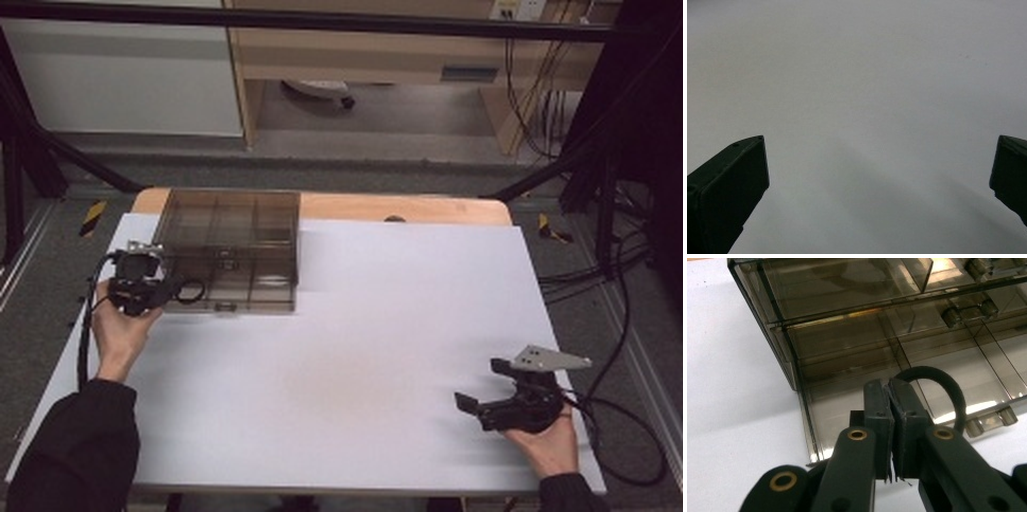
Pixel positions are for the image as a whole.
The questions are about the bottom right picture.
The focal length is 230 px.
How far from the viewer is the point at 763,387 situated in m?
0.17

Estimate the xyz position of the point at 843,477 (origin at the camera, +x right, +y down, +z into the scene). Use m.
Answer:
(-0.003, 0.022, 0.055)

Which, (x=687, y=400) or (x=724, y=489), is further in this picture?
(x=687, y=400)

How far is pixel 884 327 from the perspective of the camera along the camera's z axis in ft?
0.44

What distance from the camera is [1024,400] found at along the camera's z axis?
172 mm

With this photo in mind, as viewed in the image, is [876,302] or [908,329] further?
[908,329]

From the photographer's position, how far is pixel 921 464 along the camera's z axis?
7.7cm

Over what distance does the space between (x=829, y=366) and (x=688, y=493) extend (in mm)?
117

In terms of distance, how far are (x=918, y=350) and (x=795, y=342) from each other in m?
0.10

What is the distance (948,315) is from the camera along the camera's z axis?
0.14 meters

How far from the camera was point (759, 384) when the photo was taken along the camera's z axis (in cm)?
17.0

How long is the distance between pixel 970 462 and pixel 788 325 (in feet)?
0.31

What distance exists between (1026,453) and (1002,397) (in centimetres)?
4.2

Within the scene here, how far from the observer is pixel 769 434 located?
6.08 inches

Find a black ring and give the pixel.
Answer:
[939,382]

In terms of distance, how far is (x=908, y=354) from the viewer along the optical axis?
0.601ft

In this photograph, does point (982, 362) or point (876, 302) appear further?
point (982, 362)

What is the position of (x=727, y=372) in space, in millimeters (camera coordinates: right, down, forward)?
(-97, -9, 174)
